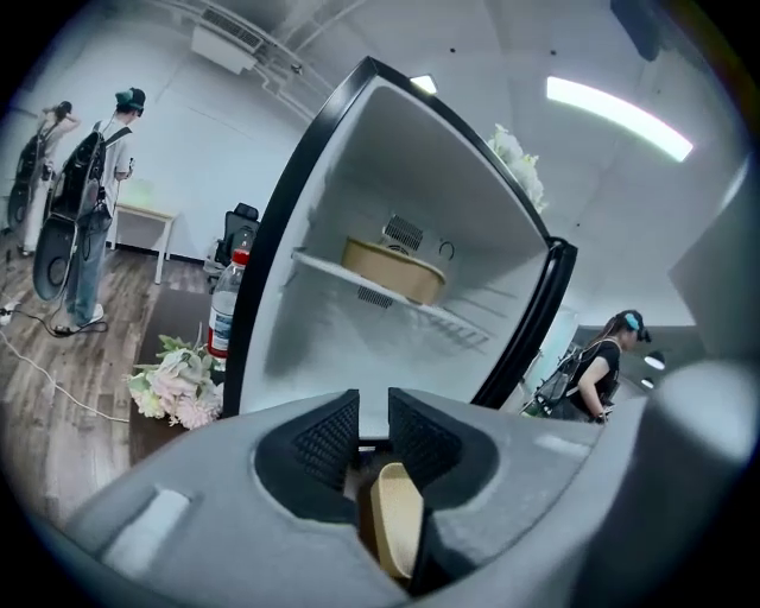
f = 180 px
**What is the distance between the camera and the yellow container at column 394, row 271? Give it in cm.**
22.5 cm

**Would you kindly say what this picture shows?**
It shows a wide-angle view from a gripper facing a small open fridge, in a bright room with several people in the background.

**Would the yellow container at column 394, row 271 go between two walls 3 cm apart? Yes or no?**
No

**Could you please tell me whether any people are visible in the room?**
Yes, there are.

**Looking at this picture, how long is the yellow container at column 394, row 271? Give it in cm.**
15.2 cm

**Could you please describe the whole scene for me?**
A gripper with dark, textured jaws is in front of a small open fridge, which has a tan container on its shelf. Pale artificial-looking flowers and a bottle with a red cap are nearby. Several people wearing gear on their backs stand around the room, which has white walls and a wood-look floor.

